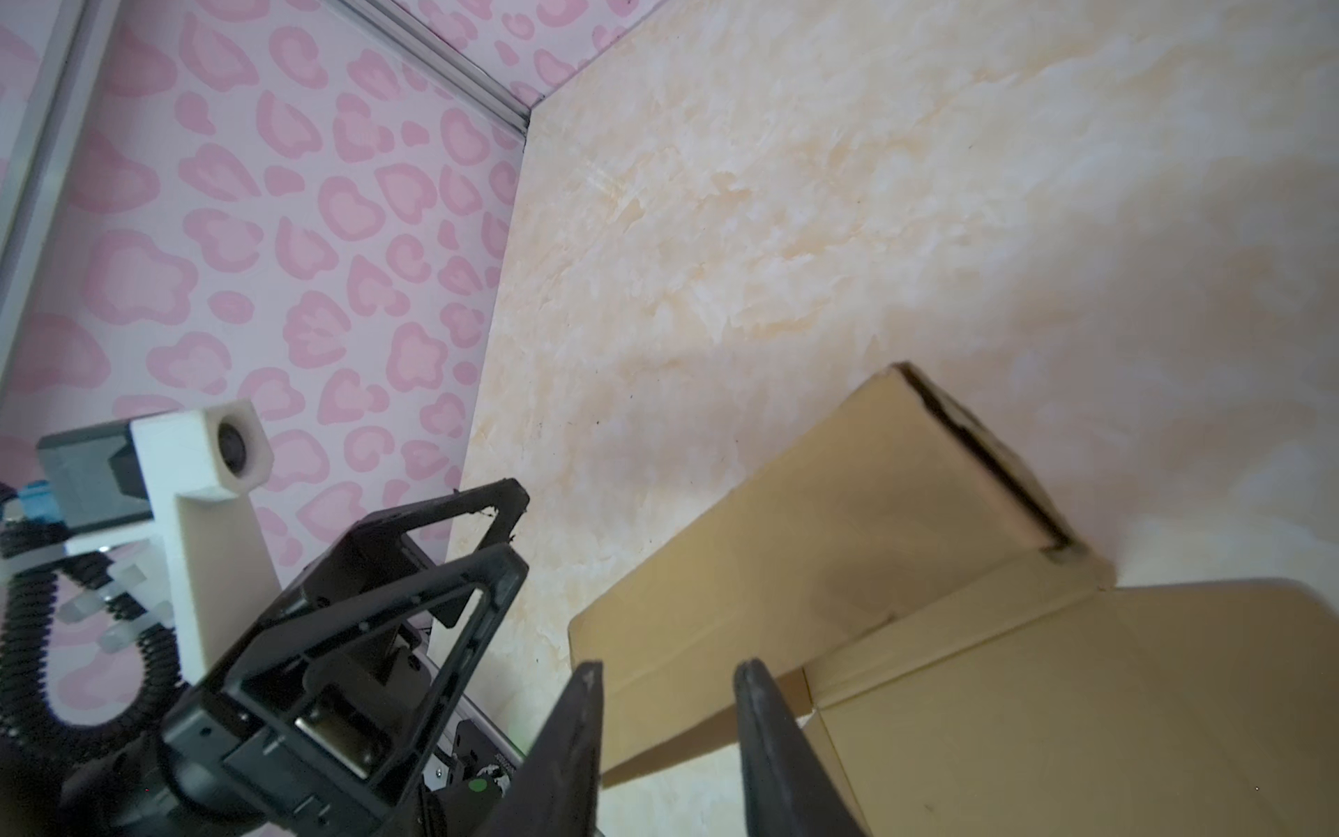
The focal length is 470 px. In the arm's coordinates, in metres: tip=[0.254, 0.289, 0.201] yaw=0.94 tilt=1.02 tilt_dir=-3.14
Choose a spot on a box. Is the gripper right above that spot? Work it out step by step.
Box: at (1020, 699)
Where the gripper would land: (935, 616)
Offset right in the image ≈ 0.029 m
Offset up in the image ≈ -0.030 m
Image right, in the arm's axes = (cos(yaw), sin(yaw)) = (cos(0.94), sin(0.94)) = (0.590, 0.808)
Image up, in the arm's axes = (-sin(yaw), cos(yaw)) = (-0.808, 0.590)
Move = offset right · image right + offset up · image up = 0.029 · (0.590, 0.808) + (-0.030) · (-0.808, 0.590) = (0.041, 0.006) m
Target = tip + move = (0.254, 0.289) + (0.041, 0.006) = (0.295, 0.295) m
Length of the move = √(0.041² + 0.006²) = 0.041 m
Lined up (within 0.02 m)? 0.041 ≥ 0.02, so no
